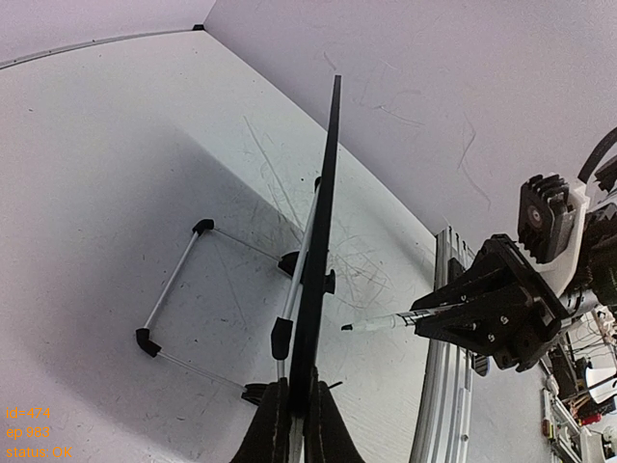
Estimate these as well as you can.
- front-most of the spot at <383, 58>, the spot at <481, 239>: The spot at <383, 58>.
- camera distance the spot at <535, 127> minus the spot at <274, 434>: 45.9 cm.
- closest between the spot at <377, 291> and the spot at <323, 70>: The spot at <377, 291>.
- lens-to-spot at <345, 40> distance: 58.4 cm.
